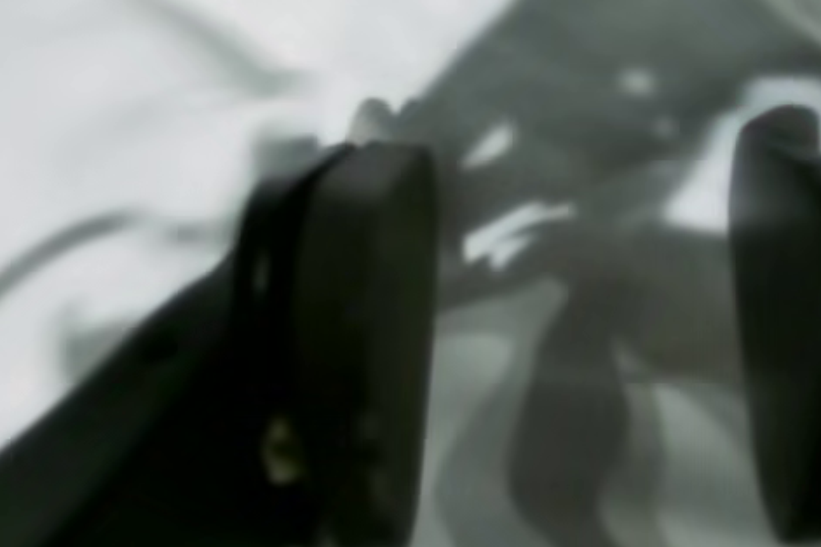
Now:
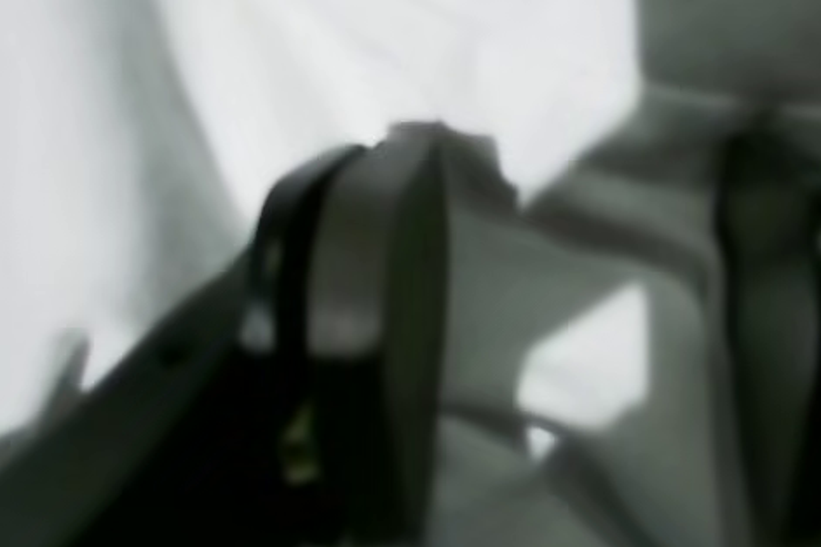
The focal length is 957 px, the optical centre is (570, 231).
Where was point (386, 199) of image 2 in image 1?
on the gripper
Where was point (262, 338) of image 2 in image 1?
on the gripper
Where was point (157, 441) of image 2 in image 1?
on the gripper
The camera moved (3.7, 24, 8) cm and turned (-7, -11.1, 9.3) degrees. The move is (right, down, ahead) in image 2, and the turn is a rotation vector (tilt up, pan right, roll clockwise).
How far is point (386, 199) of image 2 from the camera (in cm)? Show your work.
Match in image 1: it moves with the camera, so can't triangulate
Depth by eye ≈ 9.0 cm
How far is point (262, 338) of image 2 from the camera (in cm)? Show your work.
Match in image 1: it moves with the camera, so can't triangulate
Depth by eye ≈ 8.4 cm
